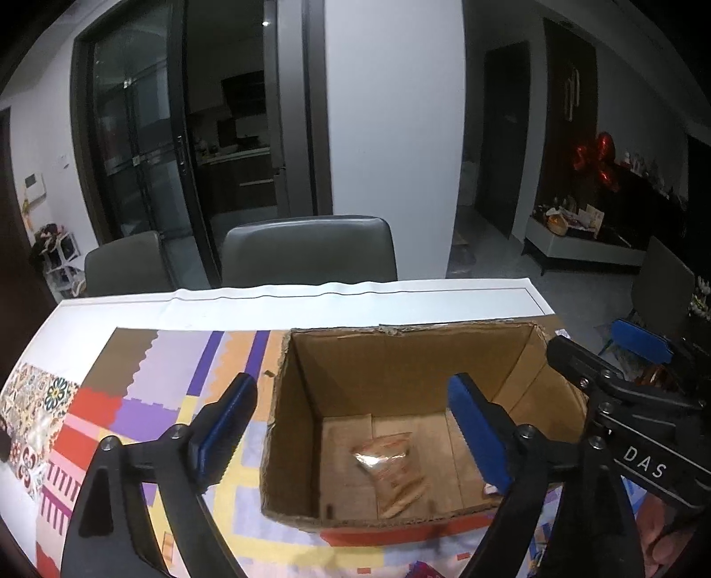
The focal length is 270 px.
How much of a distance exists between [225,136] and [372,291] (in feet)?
11.160

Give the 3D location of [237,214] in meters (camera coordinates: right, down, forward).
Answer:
(-1.345, -1.040, 2.909)

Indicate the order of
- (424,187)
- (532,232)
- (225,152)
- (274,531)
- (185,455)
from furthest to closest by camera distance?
(225,152)
(532,232)
(424,187)
(274,531)
(185,455)

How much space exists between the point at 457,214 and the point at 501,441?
316.3 cm

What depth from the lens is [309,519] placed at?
4.11 inches

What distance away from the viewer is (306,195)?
1.247 m

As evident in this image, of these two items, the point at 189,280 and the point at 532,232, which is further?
the point at 532,232

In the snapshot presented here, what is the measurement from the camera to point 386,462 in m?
0.236

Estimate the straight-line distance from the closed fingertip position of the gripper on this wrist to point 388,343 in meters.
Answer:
0.093

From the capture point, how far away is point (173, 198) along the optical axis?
46.77 inches

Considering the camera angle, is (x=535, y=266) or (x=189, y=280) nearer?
(x=189, y=280)

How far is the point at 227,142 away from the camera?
272.8cm

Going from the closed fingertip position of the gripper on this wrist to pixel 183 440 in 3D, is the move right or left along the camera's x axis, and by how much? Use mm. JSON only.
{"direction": "left", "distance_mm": 53}

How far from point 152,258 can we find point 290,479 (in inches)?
27.41

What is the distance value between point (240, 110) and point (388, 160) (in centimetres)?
265.6

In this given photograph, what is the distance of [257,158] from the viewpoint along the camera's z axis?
2.613 metres

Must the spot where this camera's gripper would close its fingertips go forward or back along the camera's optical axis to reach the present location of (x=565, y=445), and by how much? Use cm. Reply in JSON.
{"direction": "back", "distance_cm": 6.8}

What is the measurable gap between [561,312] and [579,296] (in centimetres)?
39.9

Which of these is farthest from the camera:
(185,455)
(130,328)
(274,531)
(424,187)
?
(424,187)

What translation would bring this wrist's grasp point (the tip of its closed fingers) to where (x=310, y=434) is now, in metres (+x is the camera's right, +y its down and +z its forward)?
(-0.043, 0.105, 0.133)

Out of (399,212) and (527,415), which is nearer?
(527,415)

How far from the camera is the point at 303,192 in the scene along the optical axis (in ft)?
4.092

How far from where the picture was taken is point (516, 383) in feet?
0.793

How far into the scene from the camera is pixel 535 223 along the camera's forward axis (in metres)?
1.820

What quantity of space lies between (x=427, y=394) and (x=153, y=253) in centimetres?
72.9

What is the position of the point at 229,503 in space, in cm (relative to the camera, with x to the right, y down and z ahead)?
(-13.1, 21.6, 21.2)

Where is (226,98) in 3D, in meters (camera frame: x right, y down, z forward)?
(-1.475, -2.405, 2.298)
